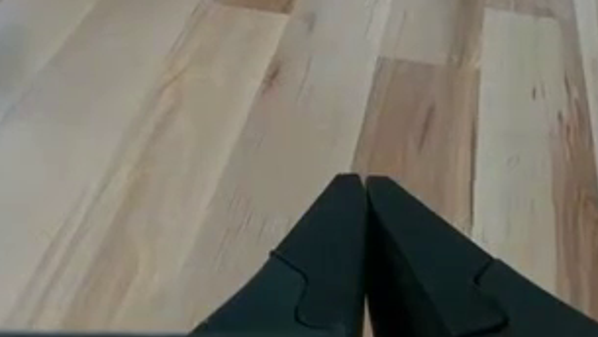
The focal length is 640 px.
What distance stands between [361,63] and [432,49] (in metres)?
0.03

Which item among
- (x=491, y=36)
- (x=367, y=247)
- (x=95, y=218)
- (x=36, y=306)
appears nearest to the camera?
(x=367, y=247)

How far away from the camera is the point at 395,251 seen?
0.08 m

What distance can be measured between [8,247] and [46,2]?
13.6 centimetres

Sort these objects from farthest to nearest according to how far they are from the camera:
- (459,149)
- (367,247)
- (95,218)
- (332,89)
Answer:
(332,89), (459,149), (95,218), (367,247)

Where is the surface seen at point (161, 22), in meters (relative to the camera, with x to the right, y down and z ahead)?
(-0.062, -0.067, 0.286)

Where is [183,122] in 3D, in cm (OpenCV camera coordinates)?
(-4.4, -1.8, 24.5)

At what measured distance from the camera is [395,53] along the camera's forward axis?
0.901 ft

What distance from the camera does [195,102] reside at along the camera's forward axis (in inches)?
9.90

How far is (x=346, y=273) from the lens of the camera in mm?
72

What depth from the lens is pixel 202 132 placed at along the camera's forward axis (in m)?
0.24

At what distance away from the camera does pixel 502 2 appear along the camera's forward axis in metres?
0.30

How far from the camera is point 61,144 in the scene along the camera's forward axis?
0.775 ft

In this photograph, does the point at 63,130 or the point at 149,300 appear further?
the point at 63,130

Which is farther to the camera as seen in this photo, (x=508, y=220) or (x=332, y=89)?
(x=332, y=89)

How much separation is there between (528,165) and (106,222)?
150 mm

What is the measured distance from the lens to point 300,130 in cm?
24.3

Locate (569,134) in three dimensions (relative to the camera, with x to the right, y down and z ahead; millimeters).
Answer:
(105, -13, 244)

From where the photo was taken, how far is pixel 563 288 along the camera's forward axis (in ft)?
0.66

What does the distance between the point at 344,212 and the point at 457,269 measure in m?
0.02

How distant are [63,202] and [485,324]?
0.18 metres

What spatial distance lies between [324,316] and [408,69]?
21.7 cm
